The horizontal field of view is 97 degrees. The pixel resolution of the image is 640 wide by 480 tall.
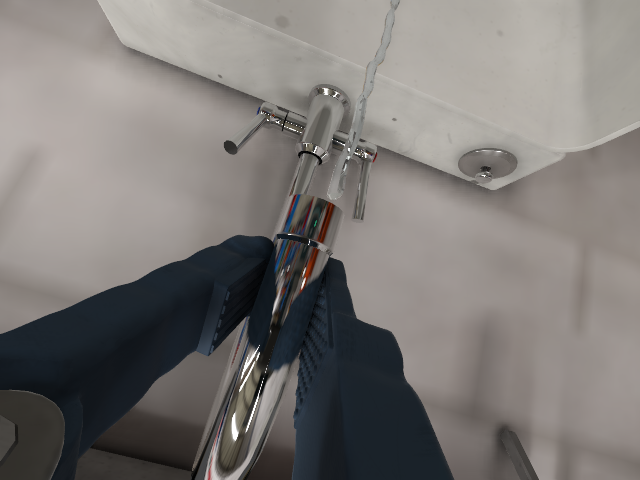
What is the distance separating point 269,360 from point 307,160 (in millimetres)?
258

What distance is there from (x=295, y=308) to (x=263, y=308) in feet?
0.04

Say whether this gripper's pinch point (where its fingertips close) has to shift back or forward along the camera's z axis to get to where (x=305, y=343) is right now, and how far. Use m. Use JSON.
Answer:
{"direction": "back", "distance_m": 0.033}

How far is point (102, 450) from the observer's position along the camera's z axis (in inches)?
11.44

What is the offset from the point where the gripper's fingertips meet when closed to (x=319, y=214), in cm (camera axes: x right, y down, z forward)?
(0.3, -3.2, -3.2)

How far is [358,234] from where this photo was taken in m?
0.39

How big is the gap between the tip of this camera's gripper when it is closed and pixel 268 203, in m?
0.25

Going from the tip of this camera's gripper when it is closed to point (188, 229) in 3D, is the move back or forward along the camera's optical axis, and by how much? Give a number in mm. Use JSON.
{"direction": "forward", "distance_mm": 203}

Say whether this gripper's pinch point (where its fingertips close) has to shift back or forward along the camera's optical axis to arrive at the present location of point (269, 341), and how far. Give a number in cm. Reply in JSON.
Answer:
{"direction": "back", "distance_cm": 4.2}

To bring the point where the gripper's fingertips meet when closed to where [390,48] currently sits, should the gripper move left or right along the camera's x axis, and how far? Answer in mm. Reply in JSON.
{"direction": "right", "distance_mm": 78}

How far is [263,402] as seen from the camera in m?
0.10

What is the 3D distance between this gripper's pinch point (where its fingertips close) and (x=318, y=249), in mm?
37

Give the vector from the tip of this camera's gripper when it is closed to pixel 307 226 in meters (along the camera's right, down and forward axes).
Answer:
(-0.001, -0.027, -0.034)

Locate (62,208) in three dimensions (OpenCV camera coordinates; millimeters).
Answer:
(-293, -36, 325)

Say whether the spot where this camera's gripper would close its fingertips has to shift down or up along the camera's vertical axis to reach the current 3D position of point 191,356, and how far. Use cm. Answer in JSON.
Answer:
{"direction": "down", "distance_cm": 10.9}

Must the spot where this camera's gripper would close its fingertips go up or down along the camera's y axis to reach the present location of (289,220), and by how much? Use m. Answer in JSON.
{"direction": "up", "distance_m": 0.029}

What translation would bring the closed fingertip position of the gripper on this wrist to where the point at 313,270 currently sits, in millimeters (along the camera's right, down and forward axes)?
(1, -10, -34)

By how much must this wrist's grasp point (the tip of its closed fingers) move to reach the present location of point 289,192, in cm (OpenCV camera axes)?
(-3.0, -7.4, 17.3)

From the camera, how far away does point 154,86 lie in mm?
371
